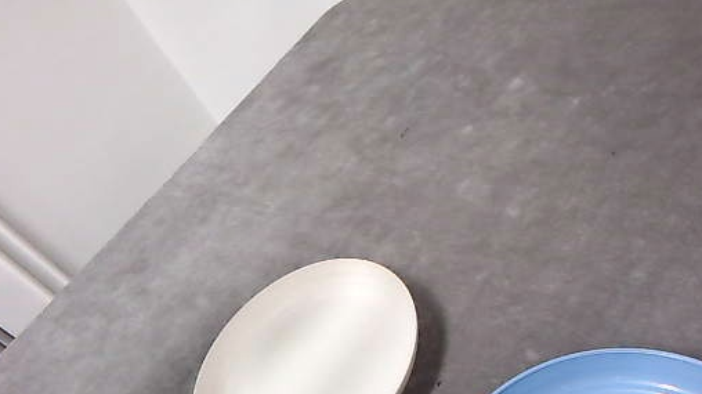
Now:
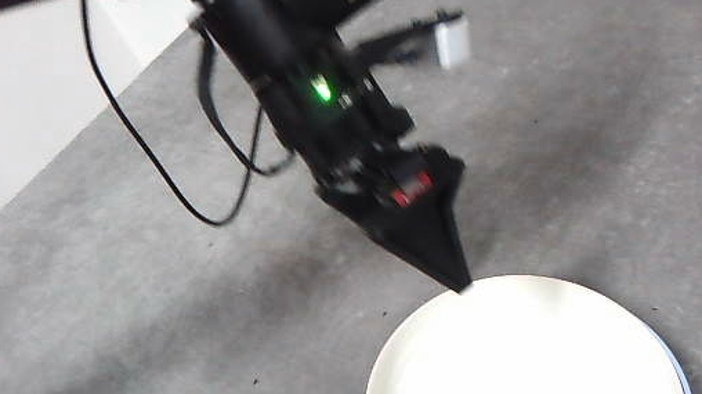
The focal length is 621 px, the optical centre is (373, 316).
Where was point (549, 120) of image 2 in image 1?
[629, 151]
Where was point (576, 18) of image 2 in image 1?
[658, 36]
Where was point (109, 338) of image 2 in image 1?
out of view
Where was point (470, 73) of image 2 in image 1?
[536, 108]
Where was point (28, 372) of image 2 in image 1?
out of view
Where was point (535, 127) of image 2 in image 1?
[613, 160]
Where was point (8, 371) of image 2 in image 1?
out of view
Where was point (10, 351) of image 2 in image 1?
out of view
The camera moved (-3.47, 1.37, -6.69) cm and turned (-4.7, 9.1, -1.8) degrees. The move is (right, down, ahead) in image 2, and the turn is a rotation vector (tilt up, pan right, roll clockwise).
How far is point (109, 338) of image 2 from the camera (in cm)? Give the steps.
In image 1: out of view, so can't triangulate
Depth by eye ≈ 58.6 cm
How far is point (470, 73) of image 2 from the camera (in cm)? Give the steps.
In image 1: (536, 108)
Lens distortion: small
Corrected for the turn = (536, 108) rotated by (4.7, -9.1, 1.8) degrees = (444, 60)
Disparity in x = 444 − 470 = -26 px
Pixels from centre = 444 − 373 = 71 px
Depth = (focal length × move right − pixels from centre × move ahead) / disparity = (621 × (-3.47) − 71 × (-6.69)) / (-26) = (-2154.87 − (-474.99)) / (-26) = -1679.88 / (-26) = 64.6 cm
